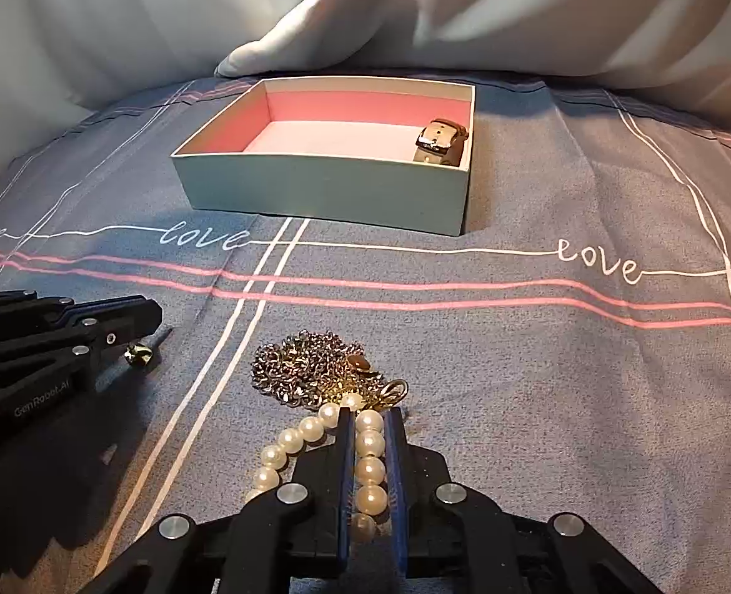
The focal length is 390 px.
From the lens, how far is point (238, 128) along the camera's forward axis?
301 mm

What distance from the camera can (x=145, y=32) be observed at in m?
0.402

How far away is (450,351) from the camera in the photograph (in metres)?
0.166

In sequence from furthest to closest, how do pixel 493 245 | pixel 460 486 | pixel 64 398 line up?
1. pixel 493 245
2. pixel 64 398
3. pixel 460 486

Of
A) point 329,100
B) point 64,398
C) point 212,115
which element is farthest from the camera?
point 212,115

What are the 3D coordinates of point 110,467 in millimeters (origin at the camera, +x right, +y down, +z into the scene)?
(-114, 74, 132)

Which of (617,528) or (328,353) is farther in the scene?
(328,353)

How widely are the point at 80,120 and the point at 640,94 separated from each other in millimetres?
960

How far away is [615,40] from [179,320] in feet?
1.668

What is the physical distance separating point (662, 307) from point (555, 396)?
10.4cm

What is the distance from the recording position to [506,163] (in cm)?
27.1

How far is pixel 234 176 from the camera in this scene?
234 mm

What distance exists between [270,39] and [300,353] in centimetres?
37.4

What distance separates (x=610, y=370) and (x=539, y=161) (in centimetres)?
18.2

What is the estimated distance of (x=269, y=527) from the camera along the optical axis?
6.5cm

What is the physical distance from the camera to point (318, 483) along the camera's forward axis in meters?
0.084

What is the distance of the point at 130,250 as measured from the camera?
0.766 feet

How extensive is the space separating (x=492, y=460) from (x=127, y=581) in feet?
0.404

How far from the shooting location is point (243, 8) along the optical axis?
0.396m

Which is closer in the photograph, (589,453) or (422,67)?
(589,453)

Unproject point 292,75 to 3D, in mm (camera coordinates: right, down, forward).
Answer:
(-96, -295, 444)

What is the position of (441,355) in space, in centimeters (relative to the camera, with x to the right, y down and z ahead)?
(3.3, 2.5, 16.5)

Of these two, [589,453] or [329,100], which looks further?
[329,100]
